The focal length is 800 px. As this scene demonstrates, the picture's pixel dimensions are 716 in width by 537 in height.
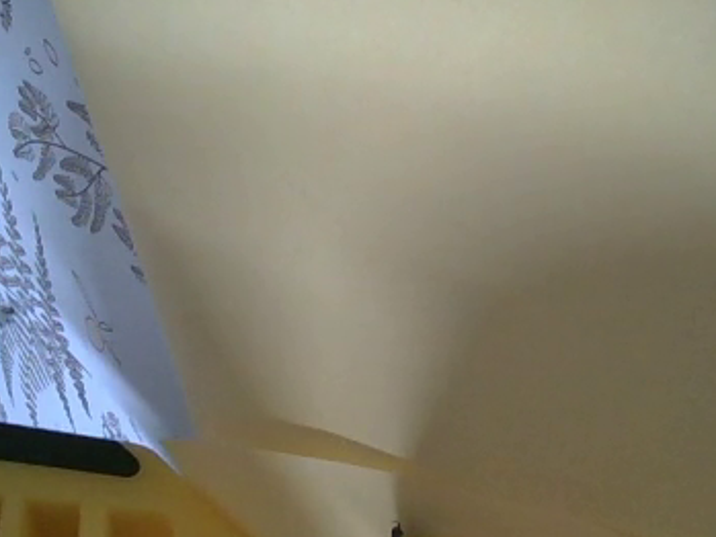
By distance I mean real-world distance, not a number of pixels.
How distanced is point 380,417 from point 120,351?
0.083 m

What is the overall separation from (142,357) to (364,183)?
8.4 centimetres

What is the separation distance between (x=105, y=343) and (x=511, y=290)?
0.377 ft

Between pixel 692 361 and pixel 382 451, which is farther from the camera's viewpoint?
pixel 382 451

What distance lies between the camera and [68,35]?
125 mm

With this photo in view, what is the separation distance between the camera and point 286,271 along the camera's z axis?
9.7cm

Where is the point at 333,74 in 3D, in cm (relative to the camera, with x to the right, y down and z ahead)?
(-0.2, -1.9, 7.8)

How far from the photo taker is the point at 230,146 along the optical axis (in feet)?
0.320

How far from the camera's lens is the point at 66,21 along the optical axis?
0.405 ft

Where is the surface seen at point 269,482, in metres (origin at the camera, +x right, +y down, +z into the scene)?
(-0.013, 0.031, 0.116)

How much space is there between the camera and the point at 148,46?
0.106 m

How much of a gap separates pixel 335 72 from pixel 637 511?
1.89 inches

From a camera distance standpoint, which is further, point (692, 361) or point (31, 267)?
point (31, 267)

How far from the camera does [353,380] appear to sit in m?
0.092

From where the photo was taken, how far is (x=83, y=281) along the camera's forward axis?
0.533ft

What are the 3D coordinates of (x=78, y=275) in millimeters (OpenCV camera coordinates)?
(-56, 1, 164)

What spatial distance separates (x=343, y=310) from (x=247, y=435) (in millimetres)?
38

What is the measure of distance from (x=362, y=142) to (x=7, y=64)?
110mm

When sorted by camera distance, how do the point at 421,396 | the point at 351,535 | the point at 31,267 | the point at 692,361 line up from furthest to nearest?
the point at 31,267 > the point at 351,535 > the point at 421,396 > the point at 692,361

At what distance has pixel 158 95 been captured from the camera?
10.8 cm

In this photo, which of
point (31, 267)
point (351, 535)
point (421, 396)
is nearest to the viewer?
point (421, 396)

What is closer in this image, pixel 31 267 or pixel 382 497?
pixel 382 497

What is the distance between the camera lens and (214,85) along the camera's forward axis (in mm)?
96
